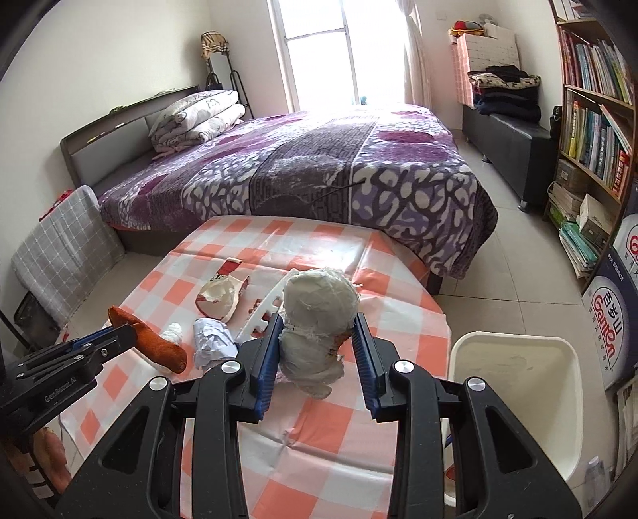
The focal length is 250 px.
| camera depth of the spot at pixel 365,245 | 446 mm |
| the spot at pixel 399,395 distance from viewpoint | 67 mm |
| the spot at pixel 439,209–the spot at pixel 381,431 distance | 402 mm |
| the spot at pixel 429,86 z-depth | 1635 mm |
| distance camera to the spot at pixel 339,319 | 104 mm |
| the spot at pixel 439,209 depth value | 438 mm |
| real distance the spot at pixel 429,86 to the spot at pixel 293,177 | 2047 mm |
